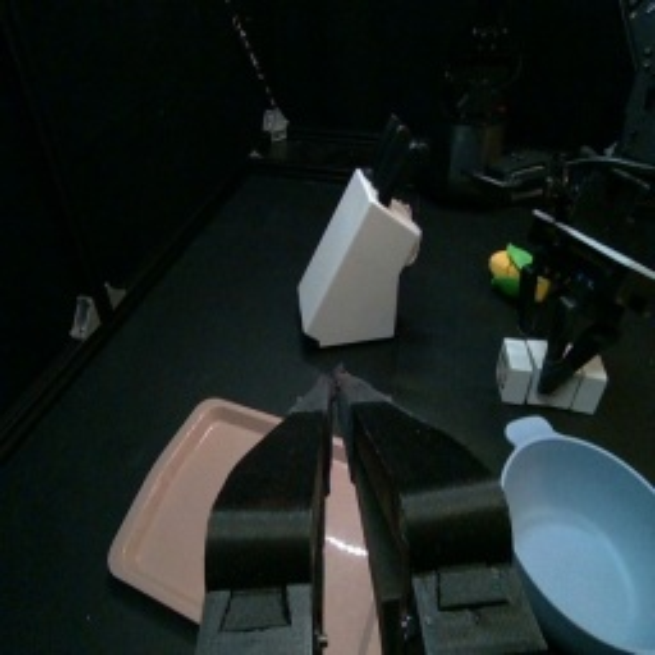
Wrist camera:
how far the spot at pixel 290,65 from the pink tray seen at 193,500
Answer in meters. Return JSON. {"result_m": 0.858}
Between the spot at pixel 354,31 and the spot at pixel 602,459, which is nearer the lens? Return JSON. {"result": "spot at pixel 602,459"}
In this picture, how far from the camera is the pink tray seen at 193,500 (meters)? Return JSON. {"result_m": 0.396}
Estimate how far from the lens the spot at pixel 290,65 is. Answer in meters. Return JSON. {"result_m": 0.988}
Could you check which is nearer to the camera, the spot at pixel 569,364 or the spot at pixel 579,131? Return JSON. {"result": "spot at pixel 569,364"}
